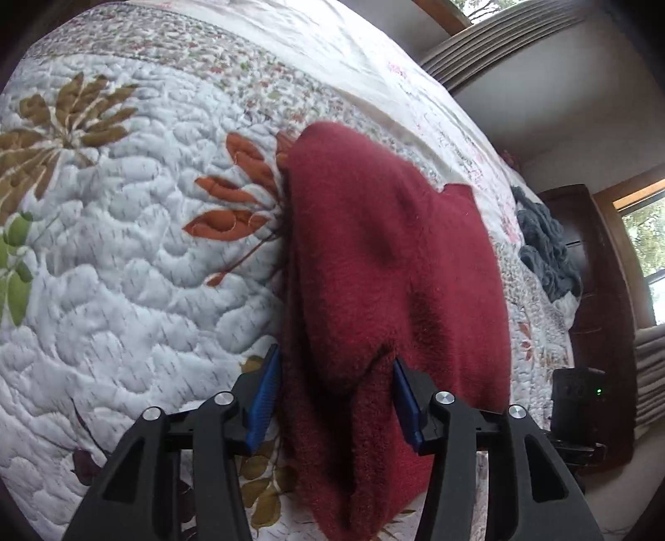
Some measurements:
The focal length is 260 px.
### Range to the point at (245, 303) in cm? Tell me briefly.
It's about 12.5 centimetres away.

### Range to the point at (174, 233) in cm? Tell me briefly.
It's about 10.6 centimetres away.

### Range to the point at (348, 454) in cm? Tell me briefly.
It's about 11.0 centimetres away.

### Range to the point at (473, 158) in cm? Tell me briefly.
It's about 66.3 centimetres away.

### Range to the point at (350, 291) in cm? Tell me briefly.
It's about 11.7 centimetres away.

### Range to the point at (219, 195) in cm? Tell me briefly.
It's about 13.0 centimetres away.

